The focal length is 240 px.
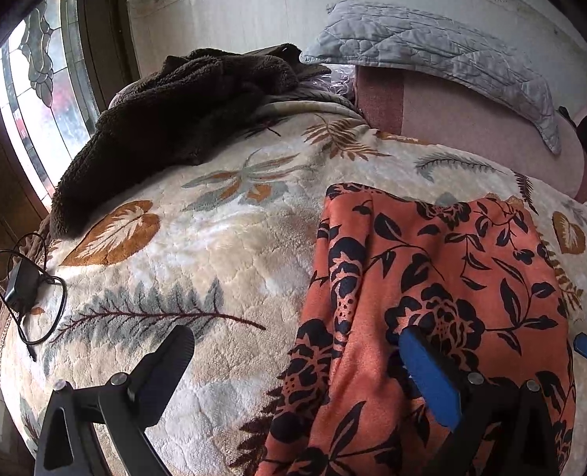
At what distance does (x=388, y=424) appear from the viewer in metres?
0.071

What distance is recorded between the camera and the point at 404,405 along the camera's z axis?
0.258ft

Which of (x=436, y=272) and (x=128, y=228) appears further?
(x=128, y=228)

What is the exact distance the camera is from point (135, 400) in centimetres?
5.3

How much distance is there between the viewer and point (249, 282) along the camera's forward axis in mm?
177

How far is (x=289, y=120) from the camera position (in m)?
0.421

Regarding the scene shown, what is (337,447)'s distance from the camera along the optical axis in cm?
6.9

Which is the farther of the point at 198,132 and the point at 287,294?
the point at 198,132

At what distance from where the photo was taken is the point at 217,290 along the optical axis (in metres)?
0.178

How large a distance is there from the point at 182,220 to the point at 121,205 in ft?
0.440

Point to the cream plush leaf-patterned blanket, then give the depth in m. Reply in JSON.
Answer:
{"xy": [201, 254], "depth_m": 0.206}

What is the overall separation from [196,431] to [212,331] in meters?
0.073

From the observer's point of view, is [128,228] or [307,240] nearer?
[307,240]

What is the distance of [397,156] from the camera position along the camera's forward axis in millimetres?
351

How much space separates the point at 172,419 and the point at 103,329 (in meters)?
0.107

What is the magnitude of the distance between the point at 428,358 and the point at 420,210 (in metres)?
0.137

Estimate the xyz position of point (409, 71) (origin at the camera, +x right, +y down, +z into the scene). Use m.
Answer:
(0.238, -0.355, 0.376)

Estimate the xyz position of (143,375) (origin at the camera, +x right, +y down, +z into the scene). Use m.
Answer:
(-0.056, 0.049, 0.065)
